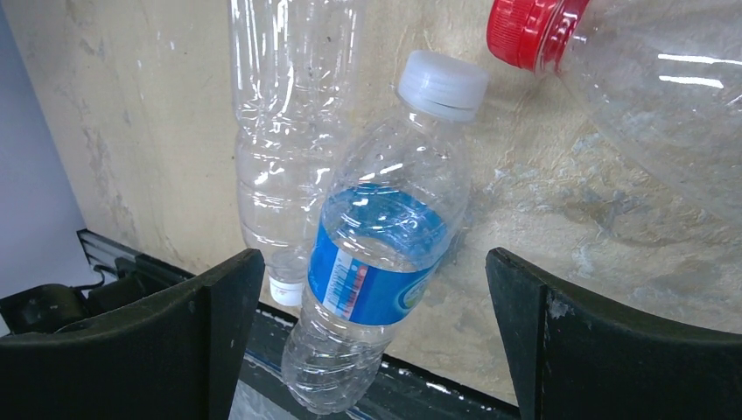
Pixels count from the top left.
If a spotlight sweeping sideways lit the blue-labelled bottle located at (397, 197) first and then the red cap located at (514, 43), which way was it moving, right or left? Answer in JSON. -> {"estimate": "right"}
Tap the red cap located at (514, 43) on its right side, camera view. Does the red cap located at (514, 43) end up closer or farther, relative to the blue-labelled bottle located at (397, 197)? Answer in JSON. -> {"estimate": "closer"}
